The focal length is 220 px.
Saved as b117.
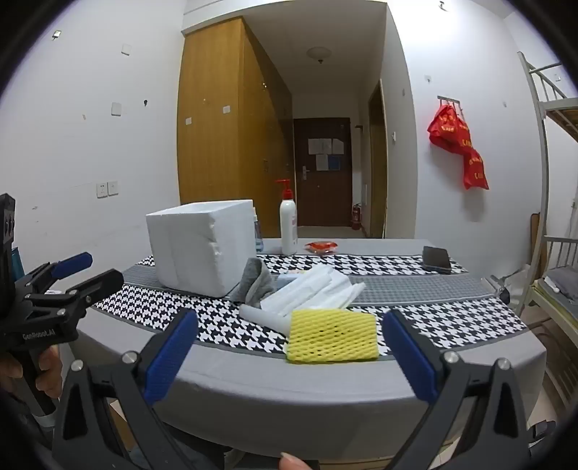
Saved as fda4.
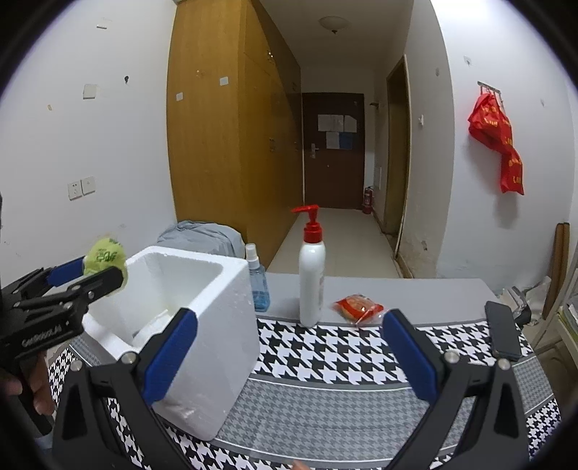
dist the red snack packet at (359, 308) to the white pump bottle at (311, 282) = 0.11 m
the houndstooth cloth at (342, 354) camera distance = 0.30 m
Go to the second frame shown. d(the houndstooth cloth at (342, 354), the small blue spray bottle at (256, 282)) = 0.19 m
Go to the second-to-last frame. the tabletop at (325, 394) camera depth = 0.19 m
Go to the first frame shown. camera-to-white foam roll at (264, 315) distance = 0.32 m
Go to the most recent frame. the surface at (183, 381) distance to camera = 0.14 m
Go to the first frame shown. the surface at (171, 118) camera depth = 1.44 m
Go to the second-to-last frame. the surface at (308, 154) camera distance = 3.81 m
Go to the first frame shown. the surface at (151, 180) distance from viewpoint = 1.35 m
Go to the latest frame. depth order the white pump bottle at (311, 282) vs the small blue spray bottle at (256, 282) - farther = the small blue spray bottle
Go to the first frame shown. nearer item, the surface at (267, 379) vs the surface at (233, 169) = the surface at (267, 379)
